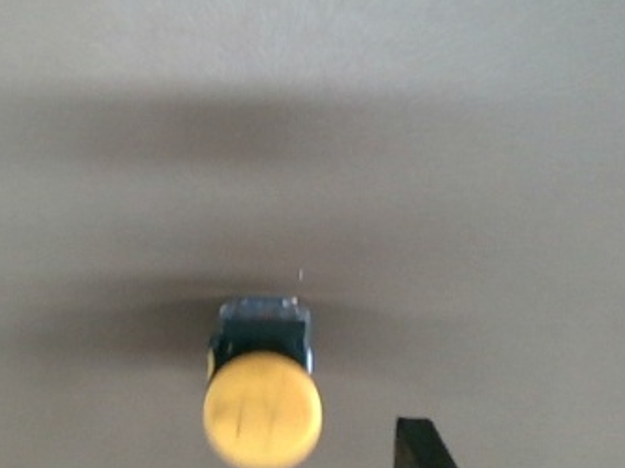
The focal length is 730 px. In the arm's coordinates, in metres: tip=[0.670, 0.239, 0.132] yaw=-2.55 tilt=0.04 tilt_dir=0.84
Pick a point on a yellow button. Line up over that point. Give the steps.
Yellow button: at (262, 405)
Spot straight below the gripper: (221, 277)
Offset right in the image ≈ 0.016 m
Offset up in the image ≈ -0.023 m
Image right, in the arm's axes = (cos(yaw), sin(yaw)) = (cos(-2.55), sin(-2.55)) = (-0.830, -0.558)
Image up, in the arm's axes = (-sin(yaw), cos(yaw)) = (0.558, -0.830)
Move = offset right × image right + offset up × image up = 0.016 × (-0.830, -0.558) + (-0.023) × (0.558, -0.830) = (-0.026, 0.010) m
New position = tip + move = (0.670, 0.239) + (-0.026, 0.010) = (0.644, 0.249) m
Distance to move = √((-0.026)² + 0.010²) = 0.028 m
Lined up before moving (within 0.02 m)? 0.028 ≥ 0.02, so no
